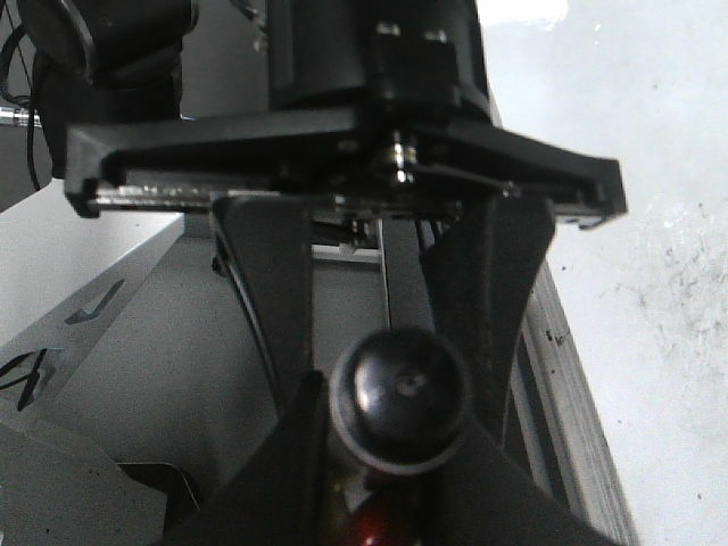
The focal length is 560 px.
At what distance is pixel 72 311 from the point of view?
16.37 inches

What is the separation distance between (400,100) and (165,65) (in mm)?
284

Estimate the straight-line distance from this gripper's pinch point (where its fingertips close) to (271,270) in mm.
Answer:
42

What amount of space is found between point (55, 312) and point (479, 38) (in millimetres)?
361

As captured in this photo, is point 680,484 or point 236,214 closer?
point 236,214

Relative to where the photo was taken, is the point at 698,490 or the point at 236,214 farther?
the point at 698,490

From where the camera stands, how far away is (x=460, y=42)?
15.4 cm

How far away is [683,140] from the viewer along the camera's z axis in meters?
0.302

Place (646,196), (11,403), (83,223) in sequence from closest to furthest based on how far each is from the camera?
(646,196) → (83,223) → (11,403)

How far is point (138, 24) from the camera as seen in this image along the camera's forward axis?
0.337 metres

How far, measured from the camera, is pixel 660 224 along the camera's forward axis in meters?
0.290

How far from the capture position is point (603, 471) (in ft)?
0.833

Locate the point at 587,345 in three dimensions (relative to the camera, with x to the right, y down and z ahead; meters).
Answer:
(0.112, 0.043, 0.287)

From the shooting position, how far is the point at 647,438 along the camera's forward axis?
0.250 meters

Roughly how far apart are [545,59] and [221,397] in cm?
89.0

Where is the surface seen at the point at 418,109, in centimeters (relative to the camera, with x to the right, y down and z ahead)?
(1.2, -3.8, 14.0)

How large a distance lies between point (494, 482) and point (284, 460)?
0.095 feet

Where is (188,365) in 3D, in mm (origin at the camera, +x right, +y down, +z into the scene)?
(-358, 208, 1111)

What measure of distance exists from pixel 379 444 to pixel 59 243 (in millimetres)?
418

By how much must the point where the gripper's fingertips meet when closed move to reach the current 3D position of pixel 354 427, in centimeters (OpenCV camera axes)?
(-0.2, -1.2, -5.0)

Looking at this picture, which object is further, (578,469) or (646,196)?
(646,196)

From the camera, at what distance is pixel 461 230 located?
0.540 feet

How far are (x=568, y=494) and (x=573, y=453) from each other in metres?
0.020

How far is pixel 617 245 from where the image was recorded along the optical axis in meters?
0.301

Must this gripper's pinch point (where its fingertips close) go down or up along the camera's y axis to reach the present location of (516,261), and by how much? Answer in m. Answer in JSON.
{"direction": "up", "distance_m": 0.032}

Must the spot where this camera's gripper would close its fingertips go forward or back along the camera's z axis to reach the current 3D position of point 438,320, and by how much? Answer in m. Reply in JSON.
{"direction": "forward", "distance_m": 0.059}

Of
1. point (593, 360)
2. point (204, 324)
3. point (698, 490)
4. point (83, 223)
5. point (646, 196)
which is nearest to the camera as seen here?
point (698, 490)
